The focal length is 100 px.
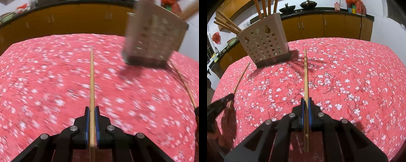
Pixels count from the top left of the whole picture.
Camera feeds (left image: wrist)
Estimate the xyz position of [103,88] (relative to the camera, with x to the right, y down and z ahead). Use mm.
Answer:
(7, 12, 157)

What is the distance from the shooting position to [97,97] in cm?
14.5

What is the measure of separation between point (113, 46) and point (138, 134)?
232 mm

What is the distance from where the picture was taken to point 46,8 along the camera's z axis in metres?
0.83

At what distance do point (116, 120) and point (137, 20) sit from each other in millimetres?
166

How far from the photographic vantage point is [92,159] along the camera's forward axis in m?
0.07

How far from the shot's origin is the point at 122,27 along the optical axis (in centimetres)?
116.7

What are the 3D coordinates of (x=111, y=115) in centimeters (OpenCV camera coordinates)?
(1.7, 4.8, 12.7)

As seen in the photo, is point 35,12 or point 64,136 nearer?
point 64,136

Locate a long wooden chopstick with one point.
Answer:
(91, 80)

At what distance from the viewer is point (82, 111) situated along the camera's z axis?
0.415ft

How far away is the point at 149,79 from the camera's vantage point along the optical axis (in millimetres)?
182

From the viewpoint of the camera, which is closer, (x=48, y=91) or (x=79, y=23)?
(x=48, y=91)

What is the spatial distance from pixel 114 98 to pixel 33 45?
30.0 cm

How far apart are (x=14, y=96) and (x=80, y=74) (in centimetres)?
13.9

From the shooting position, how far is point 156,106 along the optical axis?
0.14 meters

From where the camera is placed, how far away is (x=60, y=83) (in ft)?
0.51

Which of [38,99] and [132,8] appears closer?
[38,99]
